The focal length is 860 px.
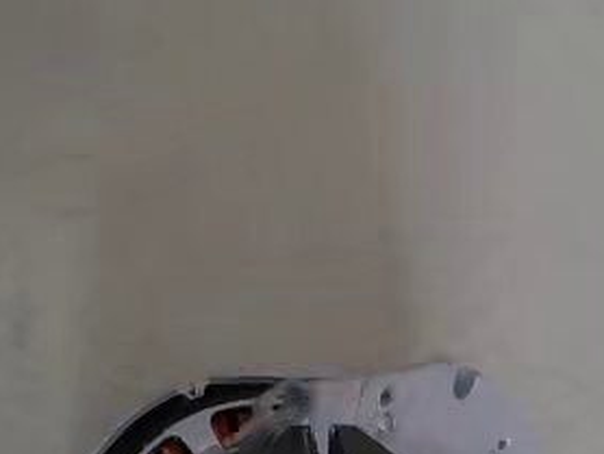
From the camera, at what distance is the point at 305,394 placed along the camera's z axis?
5.16 inches

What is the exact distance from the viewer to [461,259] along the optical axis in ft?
0.808

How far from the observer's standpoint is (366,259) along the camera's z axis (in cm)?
24.0

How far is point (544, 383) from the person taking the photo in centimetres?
22.3

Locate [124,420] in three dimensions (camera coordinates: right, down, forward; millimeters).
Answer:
(-41, 45, 194)

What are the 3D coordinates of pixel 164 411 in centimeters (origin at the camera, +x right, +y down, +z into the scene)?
(-3.0, 3.9, 17.9)

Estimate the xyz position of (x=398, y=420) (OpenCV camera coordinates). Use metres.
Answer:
(0.015, 0.031, 0.135)

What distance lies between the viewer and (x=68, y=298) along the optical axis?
21.2cm

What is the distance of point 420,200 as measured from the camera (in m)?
0.256

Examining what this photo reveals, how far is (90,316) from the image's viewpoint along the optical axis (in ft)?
0.690

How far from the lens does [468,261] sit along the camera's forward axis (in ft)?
0.807

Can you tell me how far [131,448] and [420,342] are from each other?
8.7 centimetres

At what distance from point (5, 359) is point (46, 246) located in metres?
0.034

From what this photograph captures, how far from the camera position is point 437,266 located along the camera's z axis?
0.797 feet
